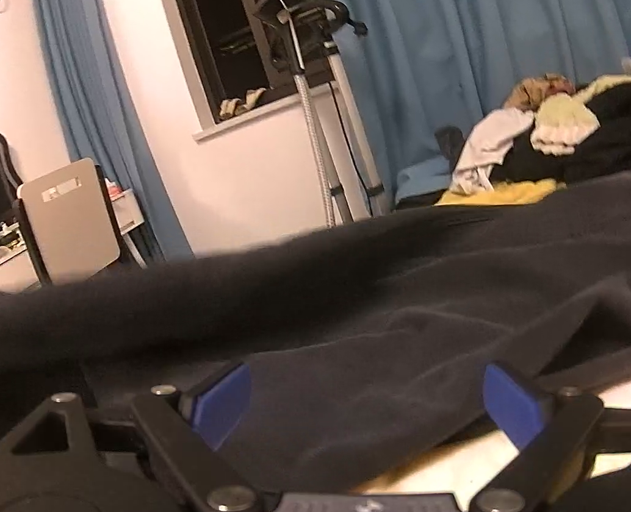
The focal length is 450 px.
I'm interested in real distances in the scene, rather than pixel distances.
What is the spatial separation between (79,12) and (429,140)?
5.243 ft

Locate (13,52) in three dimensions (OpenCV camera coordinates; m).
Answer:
(-1.396, -0.905, 1.567)

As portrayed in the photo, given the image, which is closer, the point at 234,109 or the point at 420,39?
the point at 420,39

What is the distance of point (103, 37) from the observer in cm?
163.8

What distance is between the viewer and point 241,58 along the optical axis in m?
1.699

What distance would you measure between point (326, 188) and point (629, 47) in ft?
3.462

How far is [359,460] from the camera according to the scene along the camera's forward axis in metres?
0.192

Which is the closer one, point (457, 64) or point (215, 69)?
point (457, 64)

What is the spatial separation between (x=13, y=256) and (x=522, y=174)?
1496 millimetres

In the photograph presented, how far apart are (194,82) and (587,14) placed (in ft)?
4.809

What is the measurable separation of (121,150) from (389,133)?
114.1 cm

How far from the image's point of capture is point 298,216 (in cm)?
174.0

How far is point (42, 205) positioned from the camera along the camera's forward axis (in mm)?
1103

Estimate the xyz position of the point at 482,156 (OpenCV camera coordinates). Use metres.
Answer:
(0.399, -0.244, 1.029)

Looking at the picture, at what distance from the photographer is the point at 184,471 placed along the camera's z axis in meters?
0.065

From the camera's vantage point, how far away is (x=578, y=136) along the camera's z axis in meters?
0.851

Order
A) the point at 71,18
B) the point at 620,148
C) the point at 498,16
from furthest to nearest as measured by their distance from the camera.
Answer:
the point at 71,18
the point at 498,16
the point at 620,148

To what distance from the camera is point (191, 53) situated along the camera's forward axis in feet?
5.563

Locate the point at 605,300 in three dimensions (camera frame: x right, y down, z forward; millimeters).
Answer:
(171, 26, 230)

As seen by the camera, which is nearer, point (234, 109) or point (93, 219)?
point (93, 219)

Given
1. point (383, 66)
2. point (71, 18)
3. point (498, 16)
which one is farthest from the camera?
point (71, 18)

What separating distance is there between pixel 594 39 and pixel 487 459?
4.633 ft

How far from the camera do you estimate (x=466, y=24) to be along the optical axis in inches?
48.09
